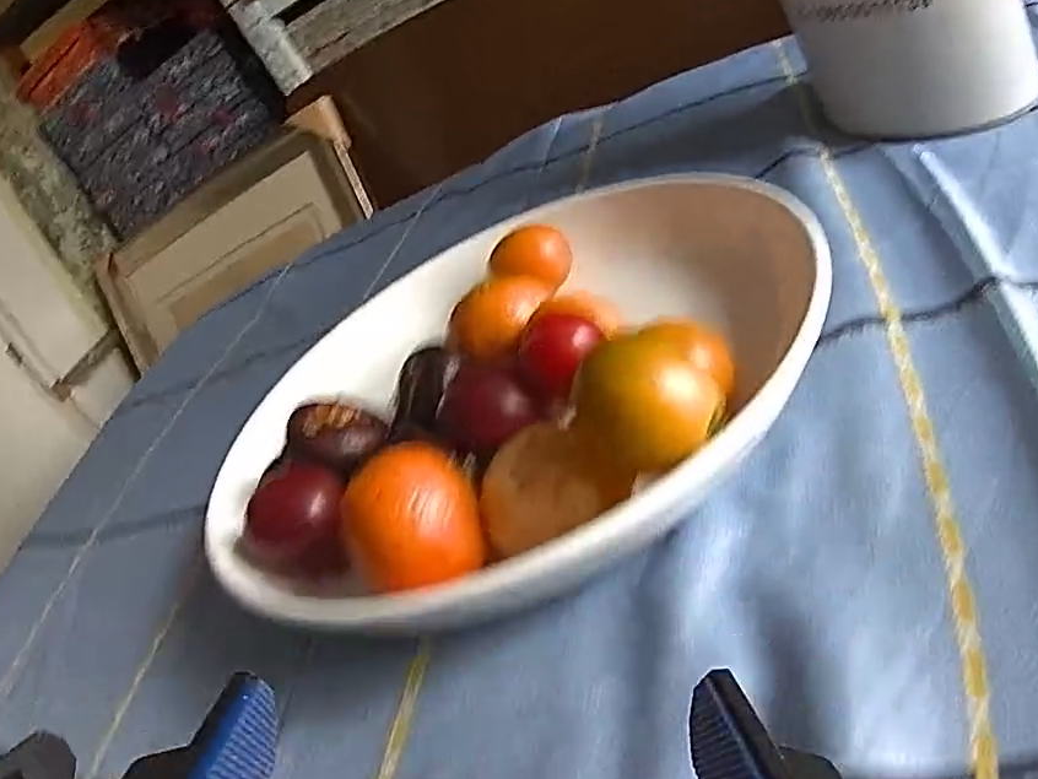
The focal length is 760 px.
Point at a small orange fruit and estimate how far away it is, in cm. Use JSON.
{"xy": [409, 514], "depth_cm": 20.1}
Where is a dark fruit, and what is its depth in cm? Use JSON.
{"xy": [293, 509], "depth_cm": 24.6}
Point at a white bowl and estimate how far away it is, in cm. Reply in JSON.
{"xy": [729, 254], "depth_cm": 28.4}
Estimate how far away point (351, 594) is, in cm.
25.1
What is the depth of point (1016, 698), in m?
0.128
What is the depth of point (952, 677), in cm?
14.0
